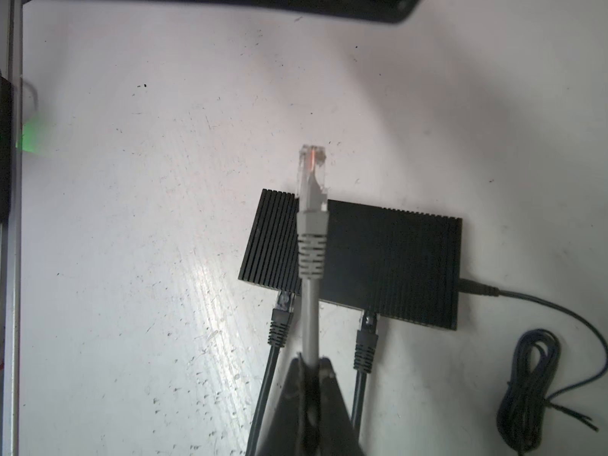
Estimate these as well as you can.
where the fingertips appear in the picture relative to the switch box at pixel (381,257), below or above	below
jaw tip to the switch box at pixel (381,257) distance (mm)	91
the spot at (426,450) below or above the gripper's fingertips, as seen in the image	below
